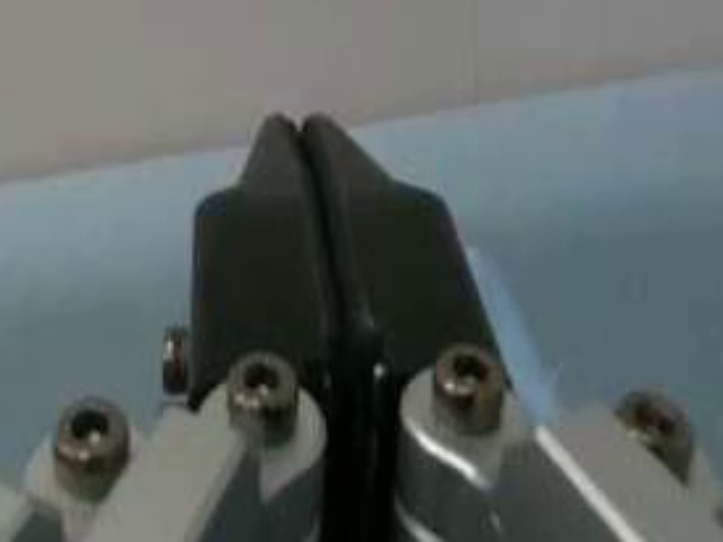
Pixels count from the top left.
Pixel (301, 440) is how far from the camera? A rough figure will do. -> 10 centimetres
Tell me the distance from the viewpoint to pixel (138, 156). A rough figure will do. -> 57 centimetres
How far is pixel (511, 90) from pixel (450, 59)? A rough figure will do. -> 4 centimetres
